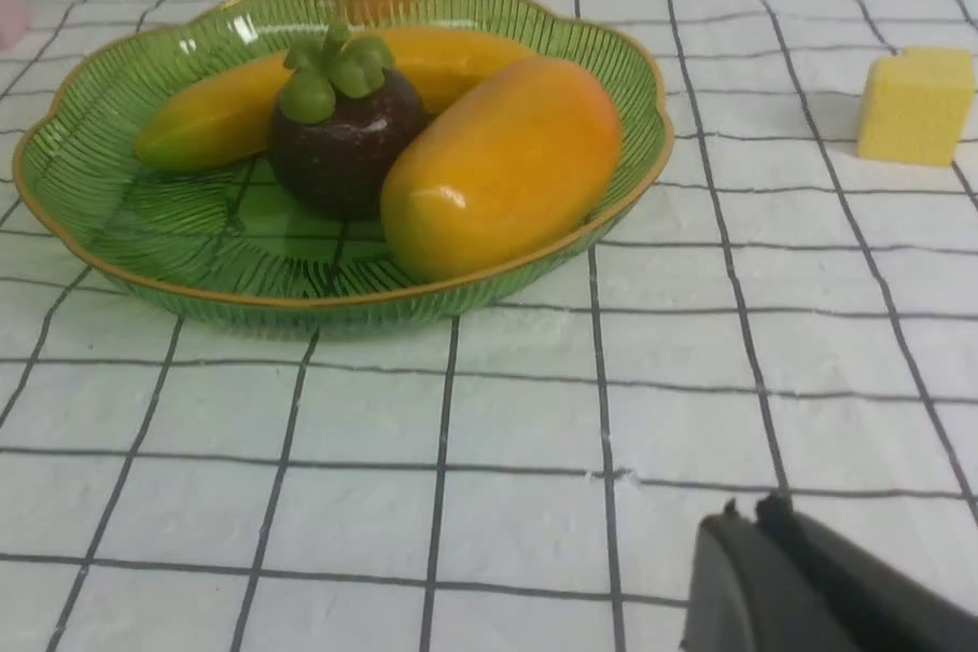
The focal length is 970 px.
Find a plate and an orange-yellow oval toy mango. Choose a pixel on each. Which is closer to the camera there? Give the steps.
Plate: at (203, 239), depth ≈ 38.7 cm
Orange-yellow oval toy mango: at (499, 178), depth ≈ 31.3 cm
Compare the depths: 31.3 < 38.7
Answer: orange-yellow oval toy mango
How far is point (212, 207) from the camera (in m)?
0.41
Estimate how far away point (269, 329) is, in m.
0.33
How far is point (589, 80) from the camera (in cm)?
35.4
